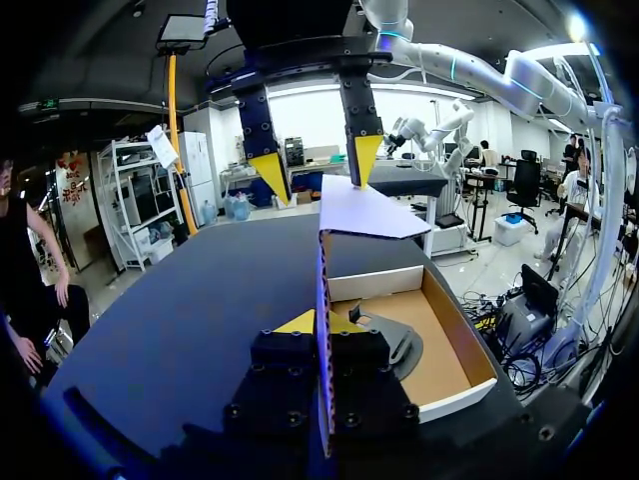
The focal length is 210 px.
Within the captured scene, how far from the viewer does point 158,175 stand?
9.276 feet

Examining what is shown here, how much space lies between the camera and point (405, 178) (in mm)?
1330

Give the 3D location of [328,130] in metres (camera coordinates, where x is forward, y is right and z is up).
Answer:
(4.362, 0.177, 2.355)

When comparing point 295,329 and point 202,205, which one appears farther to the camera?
point 202,205

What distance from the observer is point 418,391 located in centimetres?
13.7

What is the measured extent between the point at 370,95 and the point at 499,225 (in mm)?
2534

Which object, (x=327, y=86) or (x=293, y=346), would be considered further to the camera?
(x=327, y=86)

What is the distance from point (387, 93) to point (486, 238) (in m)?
3.990

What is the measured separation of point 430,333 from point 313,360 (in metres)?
0.192

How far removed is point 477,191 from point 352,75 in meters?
2.201

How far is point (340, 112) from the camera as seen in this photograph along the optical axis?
4.213m

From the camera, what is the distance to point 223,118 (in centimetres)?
423.5

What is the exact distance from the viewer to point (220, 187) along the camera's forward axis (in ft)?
14.019

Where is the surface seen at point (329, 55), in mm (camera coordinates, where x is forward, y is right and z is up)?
(101, 6, 117)

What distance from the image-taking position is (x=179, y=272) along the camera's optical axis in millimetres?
415

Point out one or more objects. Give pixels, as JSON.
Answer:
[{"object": "lid", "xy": [363, 212]}]

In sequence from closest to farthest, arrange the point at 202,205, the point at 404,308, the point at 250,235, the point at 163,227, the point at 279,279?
the point at 404,308 < the point at 279,279 < the point at 250,235 < the point at 163,227 < the point at 202,205

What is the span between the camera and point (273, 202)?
4.296 metres
